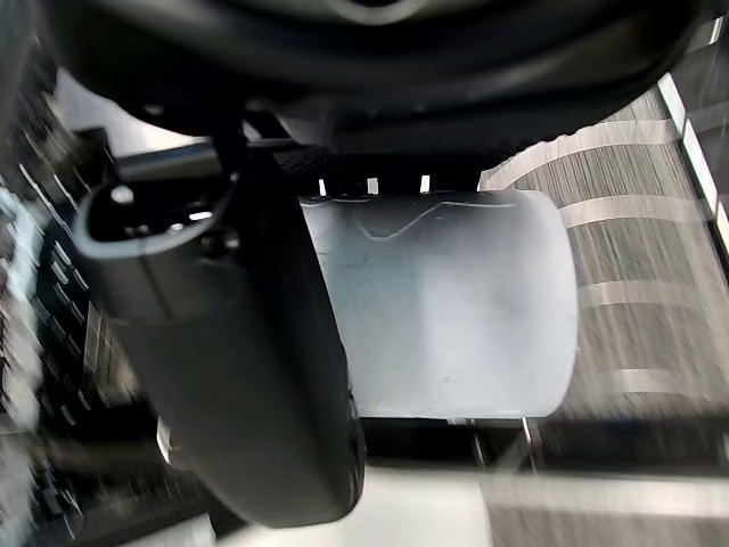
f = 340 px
How far off is the spot at (327, 312) from whoever took this picture? Answer in mm. Tell me briefly. Looks like 69 millimeters.
how far is it the cup at (456, 302) to the spot at (267, 111)
Answer in mm. Tell me briefly. About 55 millimeters apart.
Is the cup at (456, 302) in excess of 100 millimeters from the lens? No
Estimate the real-world distance between the spot at (522, 349) and the spot at (440, 133). Answer in mm. Tell me briefly. Somewhere around 52 millimeters.
Could you check if the spot at (267, 111) is closer to the camera than 100 millimeters? Yes
For this photo, is the spot at (440, 133) or the spot at (391, 251) closer to the camera? Answer in a sentence. The closer one is the spot at (440, 133).
Give me the depth of the spot at (709, 512). Answer in mm. Answer in a sentence. It's about 109 millimeters away.
